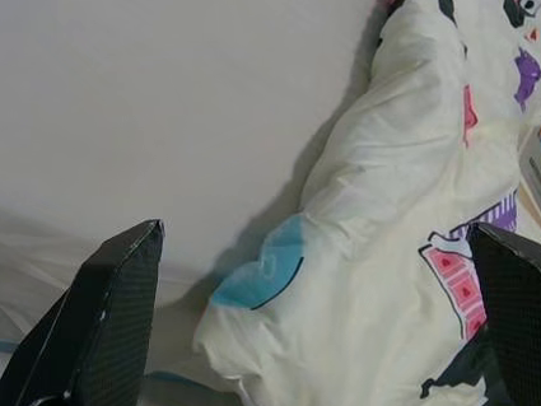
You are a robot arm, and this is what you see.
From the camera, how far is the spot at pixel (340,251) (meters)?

approx. 0.352 meters

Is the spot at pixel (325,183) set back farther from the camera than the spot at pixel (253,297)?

yes

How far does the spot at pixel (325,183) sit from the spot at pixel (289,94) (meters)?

approx. 0.105 meters

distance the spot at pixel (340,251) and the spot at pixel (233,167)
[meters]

approx. 0.106 meters

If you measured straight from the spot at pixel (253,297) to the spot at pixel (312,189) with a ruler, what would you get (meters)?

approx. 0.112 meters

